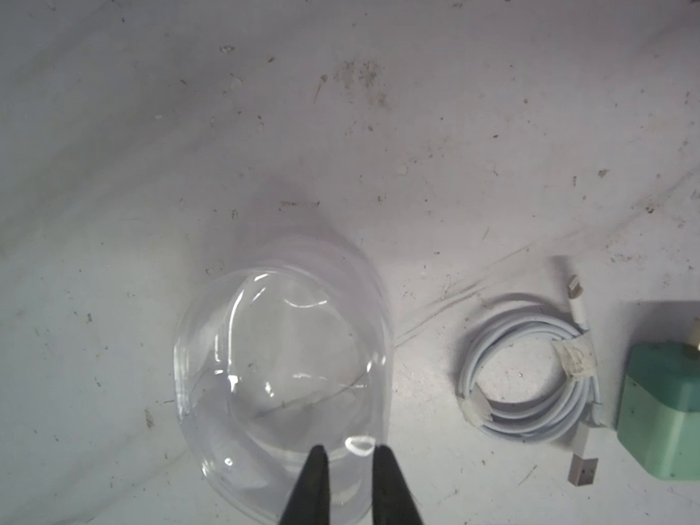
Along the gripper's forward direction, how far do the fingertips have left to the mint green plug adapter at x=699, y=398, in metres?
0.032 metres.
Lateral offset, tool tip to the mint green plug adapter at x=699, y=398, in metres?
0.126 metres to the right.
